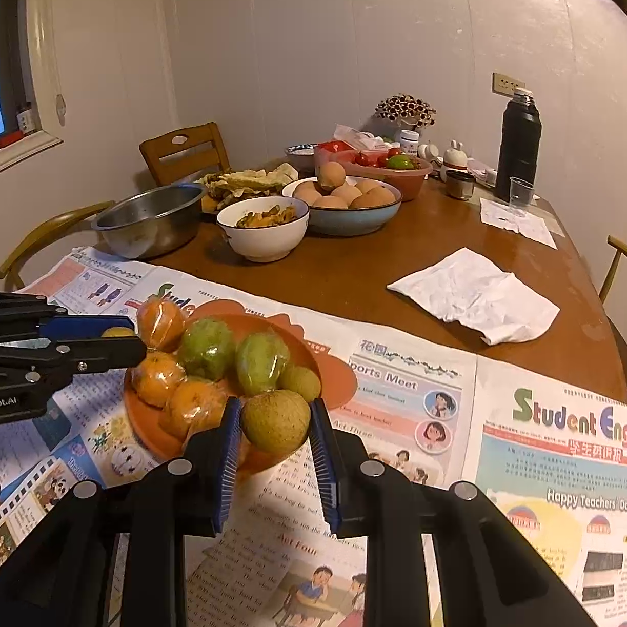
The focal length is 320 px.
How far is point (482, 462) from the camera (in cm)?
16.5
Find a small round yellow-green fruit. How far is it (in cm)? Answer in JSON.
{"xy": [299, 380], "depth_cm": 19.0}
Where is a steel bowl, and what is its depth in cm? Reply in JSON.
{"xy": [160, 220], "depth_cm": 37.4}
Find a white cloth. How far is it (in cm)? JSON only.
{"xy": [467, 289], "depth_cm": 30.2}
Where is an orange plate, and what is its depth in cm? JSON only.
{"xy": [339, 384], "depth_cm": 20.0}
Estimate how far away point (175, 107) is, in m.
1.134
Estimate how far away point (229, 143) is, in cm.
118.9
